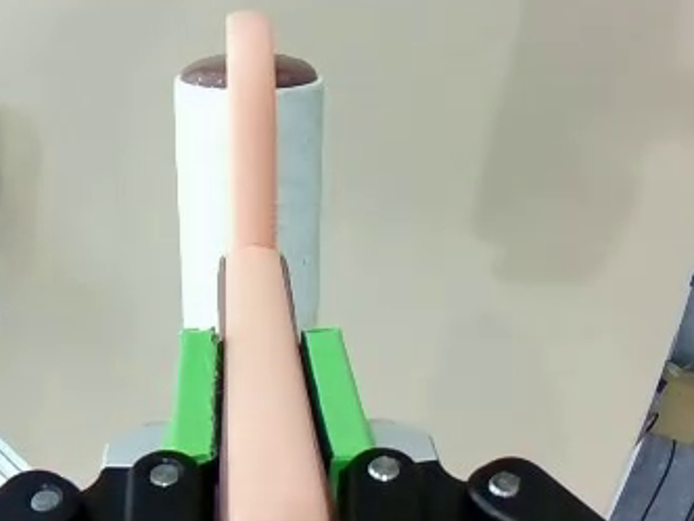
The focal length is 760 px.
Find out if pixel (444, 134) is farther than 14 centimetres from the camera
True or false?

true

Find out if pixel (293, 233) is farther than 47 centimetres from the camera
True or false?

false

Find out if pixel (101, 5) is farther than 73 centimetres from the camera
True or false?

false

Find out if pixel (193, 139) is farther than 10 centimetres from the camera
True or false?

true

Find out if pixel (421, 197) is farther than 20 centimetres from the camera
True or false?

true

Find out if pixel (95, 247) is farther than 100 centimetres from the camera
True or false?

false

